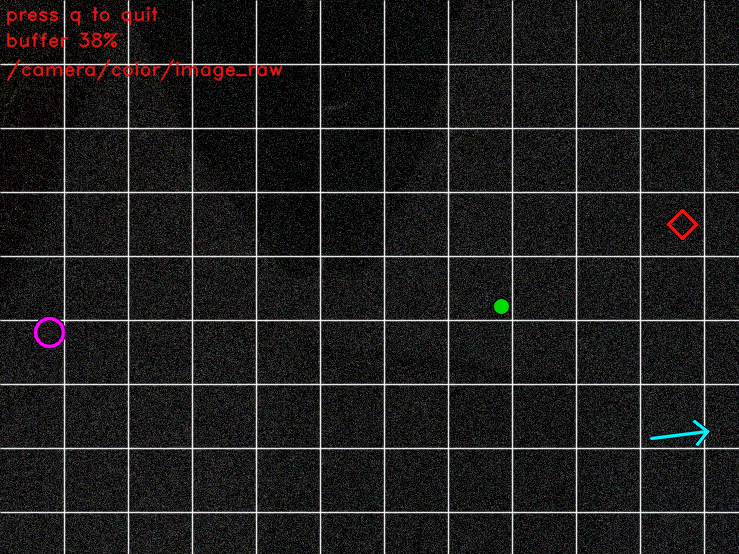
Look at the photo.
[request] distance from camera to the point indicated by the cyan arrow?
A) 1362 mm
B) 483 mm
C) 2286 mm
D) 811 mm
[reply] B) 483 mm
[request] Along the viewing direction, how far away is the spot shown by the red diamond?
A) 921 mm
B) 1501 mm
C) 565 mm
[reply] C) 565 mm
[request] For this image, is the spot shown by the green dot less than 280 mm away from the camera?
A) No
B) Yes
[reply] A) No
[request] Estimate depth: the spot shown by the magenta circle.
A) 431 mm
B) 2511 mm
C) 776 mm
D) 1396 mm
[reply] A) 431 mm
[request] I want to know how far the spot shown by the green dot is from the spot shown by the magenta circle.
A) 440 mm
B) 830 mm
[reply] A) 440 mm
